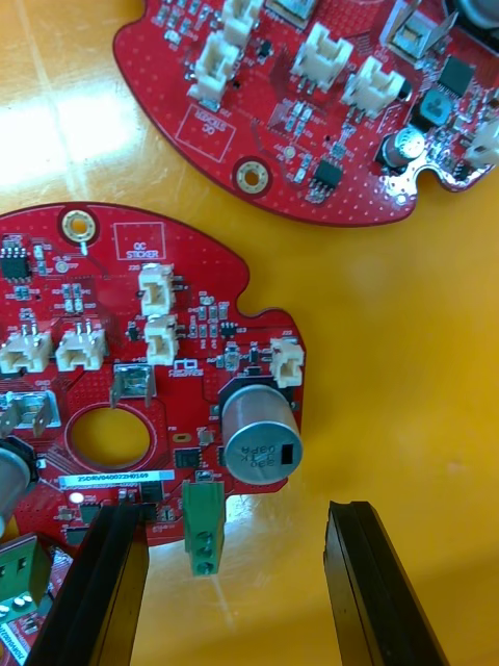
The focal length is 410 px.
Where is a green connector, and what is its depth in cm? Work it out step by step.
Pixel: (204, 526)
Edge pixels: (183, 525), (225, 525)
Span in the image = 225 - 183 = 42 px
Real span: about 1.0 cm
Depth = focal length * real span / span in the image = 410 * 1.0 / 42 = 9.8 cm
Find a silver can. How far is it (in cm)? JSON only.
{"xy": [260, 437], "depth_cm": 8.0}
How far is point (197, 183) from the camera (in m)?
0.09
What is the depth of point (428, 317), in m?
0.10
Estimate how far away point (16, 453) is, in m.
0.09
